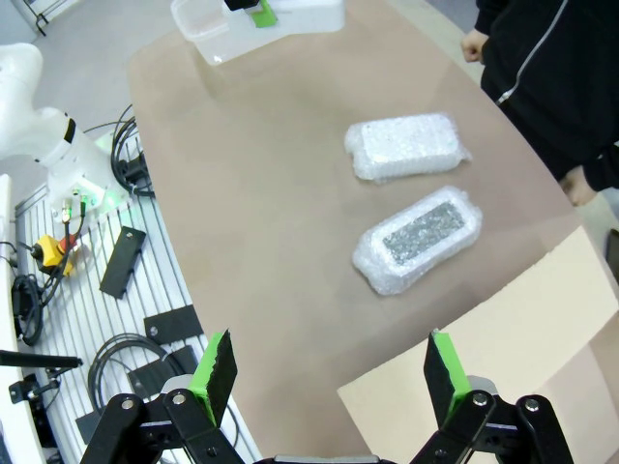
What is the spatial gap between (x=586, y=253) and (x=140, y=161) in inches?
32.83

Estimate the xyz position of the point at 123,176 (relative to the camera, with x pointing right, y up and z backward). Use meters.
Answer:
(-0.421, 0.143, -0.707)

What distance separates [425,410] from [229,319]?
11.14 inches

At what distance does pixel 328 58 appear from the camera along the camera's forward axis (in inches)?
23.76

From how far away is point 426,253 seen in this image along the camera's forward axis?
1.358ft

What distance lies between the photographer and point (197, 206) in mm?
529

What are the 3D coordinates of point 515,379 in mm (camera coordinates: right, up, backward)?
(211, -144, -299)

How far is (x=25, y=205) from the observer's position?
76.5 centimetres

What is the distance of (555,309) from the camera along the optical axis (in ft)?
1.021

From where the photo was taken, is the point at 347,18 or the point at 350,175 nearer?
the point at 350,175

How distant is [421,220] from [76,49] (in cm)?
318.3

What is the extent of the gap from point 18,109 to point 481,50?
928mm

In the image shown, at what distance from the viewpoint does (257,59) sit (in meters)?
0.623

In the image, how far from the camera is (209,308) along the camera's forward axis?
1.554 feet

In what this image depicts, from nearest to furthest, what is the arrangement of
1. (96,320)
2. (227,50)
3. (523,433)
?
(523,433)
(227,50)
(96,320)

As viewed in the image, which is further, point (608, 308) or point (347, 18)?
point (347, 18)

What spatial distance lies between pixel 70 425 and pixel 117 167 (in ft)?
1.970

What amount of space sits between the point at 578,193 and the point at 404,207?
1.292 ft

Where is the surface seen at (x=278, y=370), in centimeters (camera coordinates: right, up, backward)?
(-4.2, -17.1, -43.7)

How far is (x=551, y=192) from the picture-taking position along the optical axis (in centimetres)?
47.3

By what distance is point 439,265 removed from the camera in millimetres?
458

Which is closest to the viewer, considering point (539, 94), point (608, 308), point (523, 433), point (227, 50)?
point (523, 433)

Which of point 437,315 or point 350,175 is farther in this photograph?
point 350,175
